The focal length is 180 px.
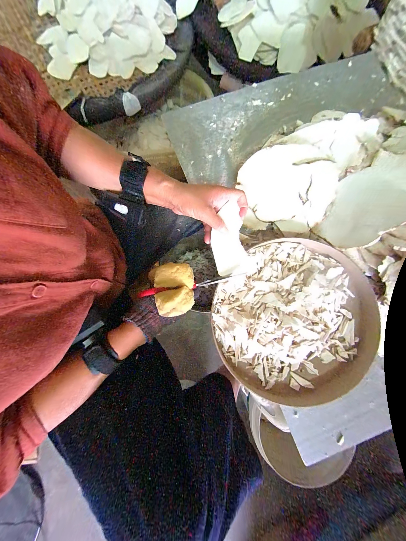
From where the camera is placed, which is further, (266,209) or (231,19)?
(231,19)

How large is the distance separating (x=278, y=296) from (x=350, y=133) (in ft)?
1.088

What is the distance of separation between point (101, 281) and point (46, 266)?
9.0 cm

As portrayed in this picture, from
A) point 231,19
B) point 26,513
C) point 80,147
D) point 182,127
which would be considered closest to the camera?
point 80,147

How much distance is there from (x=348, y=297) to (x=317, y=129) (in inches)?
13.35

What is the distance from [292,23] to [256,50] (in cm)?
14.3

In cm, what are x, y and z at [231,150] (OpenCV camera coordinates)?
(6.8, -28.4, 42.2)

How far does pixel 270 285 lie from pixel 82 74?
1.072m

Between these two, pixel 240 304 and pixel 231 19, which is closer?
pixel 240 304

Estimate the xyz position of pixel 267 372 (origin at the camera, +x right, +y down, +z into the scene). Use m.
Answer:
(0.127, 0.199, 0.349)

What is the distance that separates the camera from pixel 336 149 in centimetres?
34.8

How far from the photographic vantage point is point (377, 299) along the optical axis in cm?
33.1

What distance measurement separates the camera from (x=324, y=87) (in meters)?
0.452

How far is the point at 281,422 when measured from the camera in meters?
0.446

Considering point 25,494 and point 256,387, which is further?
point 25,494

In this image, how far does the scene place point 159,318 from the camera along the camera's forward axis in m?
0.281

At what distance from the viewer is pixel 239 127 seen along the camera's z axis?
0.430 meters

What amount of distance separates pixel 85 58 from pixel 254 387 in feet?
4.093

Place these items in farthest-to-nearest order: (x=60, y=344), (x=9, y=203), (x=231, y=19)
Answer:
(x=231, y=19), (x=60, y=344), (x=9, y=203)

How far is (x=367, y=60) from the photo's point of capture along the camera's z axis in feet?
1.556

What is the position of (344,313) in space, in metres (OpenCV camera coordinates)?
(0.282, 0.086, 0.356)

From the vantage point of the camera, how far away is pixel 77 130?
24.3cm

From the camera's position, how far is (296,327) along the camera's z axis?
32.7cm
